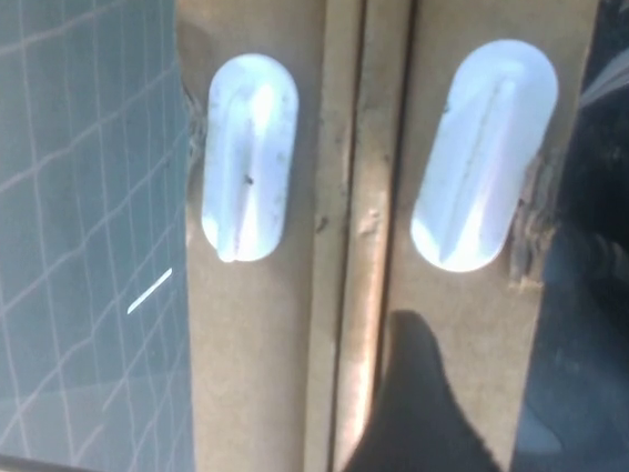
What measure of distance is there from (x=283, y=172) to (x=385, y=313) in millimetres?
37

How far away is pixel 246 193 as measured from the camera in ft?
0.422

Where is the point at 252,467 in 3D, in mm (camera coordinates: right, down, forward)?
(-15, 57, 166)

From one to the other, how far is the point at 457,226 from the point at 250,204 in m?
0.039

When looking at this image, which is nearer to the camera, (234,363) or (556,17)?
(556,17)

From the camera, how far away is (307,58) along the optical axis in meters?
0.122

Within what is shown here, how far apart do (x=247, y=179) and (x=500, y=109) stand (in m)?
0.047

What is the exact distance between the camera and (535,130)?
114mm

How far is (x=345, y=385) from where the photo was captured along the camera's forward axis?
148 millimetres

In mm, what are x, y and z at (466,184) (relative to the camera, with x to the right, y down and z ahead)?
(27, -9, 119)

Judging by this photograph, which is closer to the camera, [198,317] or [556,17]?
[556,17]

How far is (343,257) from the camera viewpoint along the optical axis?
13.5 cm

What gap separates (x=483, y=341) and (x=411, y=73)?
55 mm

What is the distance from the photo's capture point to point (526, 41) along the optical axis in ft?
0.370

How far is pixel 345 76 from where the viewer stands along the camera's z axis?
0.393 feet

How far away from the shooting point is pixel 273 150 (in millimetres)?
127

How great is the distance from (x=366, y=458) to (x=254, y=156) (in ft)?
0.229

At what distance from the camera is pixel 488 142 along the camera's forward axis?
11.5 centimetres

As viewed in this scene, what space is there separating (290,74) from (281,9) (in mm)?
12

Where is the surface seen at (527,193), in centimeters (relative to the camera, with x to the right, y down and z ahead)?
(3.8, -0.7, 12.0)
